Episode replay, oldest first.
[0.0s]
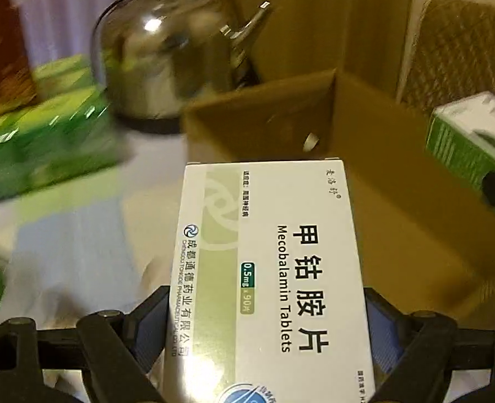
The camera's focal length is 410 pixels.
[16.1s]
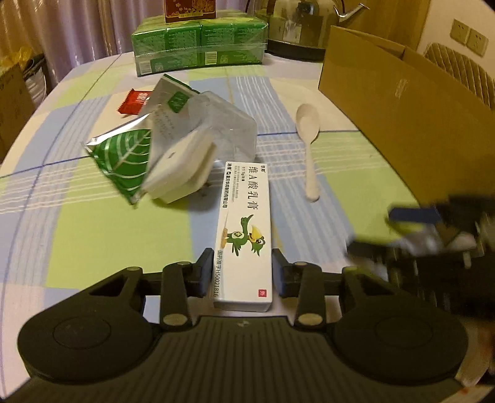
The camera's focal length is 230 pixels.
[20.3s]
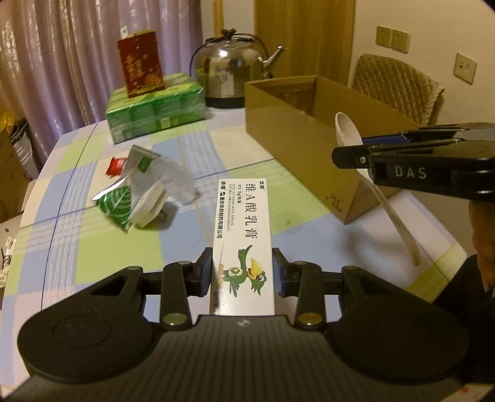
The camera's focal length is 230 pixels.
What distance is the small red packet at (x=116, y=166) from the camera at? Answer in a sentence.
The camera sees the small red packet at (x=116, y=166) at a depth of 16.8 in.

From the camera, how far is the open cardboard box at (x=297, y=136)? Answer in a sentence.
Seen from the camera, the open cardboard box at (x=297, y=136) lies at a depth of 14.3 in.

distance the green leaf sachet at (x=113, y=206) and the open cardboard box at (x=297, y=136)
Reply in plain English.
Straight-line distance, the green leaf sachet at (x=113, y=206) to the open cardboard box at (x=297, y=136): 12.6 in.

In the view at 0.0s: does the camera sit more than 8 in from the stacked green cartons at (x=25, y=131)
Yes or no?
Yes.

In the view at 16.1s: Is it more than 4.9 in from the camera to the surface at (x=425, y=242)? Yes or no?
Yes.

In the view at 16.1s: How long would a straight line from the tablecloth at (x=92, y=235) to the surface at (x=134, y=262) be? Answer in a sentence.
The estimated distance from the surface at (x=134, y=262) to the tablecloth at (x=92, y=235) is 2.1 in.

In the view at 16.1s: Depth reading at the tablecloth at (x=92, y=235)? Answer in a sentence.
The distance between the lens and the tablecloth at (x=92, y=235) is 7.0 in.

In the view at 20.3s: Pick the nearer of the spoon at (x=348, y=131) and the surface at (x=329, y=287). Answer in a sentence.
Between the spoon at (x=348, y=131) and the surface at (x=329, y=287), the one that comes first in depth is the surface at (x=329, y=287).

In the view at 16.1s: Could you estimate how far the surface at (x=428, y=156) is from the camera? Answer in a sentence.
From the look of it, the surface at (x=428, y=156) is 7.6 in from the camera.

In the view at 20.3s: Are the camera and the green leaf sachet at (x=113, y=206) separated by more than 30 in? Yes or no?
No.

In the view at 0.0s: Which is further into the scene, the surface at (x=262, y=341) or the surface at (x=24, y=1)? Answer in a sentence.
Between the surface at (x=262, y=341) and the surface at (x=24, y=1), the object deeper in the scene is the surface at (x=24, y=1).

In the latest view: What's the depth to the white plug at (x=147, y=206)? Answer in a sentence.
Relative to the camera, the white plug at (x=147, y=206) sits at a depth of 11.9 in.

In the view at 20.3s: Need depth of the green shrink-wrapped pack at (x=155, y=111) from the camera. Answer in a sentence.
Measured from the camera, the green shrink-wrapped pack at (x=155, y=111) is 20.8 in away.

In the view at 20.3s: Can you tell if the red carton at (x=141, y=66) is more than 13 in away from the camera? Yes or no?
Yes.

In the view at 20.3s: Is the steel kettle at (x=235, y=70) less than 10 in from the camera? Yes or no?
No.

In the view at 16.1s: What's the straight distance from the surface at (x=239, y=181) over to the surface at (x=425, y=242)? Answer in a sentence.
Taking depth into account, the surface at (x=239, y=181) and the surface at (x=425, y=242) are 8.2 in apart.

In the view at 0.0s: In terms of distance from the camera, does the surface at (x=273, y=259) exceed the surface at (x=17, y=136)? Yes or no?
No.

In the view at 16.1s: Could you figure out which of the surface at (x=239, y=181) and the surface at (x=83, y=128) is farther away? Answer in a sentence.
Depth comparison of the surface at (x=239, y=181) and the surface at (x=83, y=128): the farther is the surface at (x=83, y=128).

